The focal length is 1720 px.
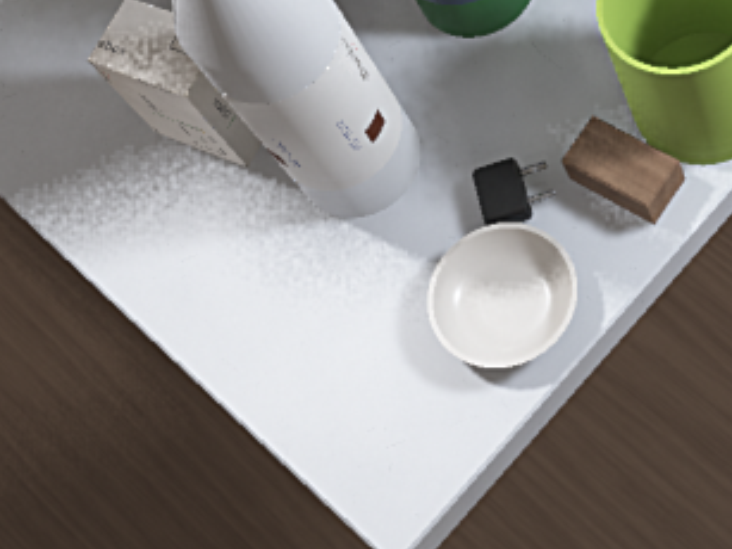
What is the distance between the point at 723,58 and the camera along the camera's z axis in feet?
2.833

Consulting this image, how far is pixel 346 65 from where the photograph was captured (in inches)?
35.70

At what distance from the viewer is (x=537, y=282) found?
97.0cm

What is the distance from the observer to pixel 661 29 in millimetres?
982

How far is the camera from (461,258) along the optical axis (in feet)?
3.214

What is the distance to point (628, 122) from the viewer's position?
0.993 metres
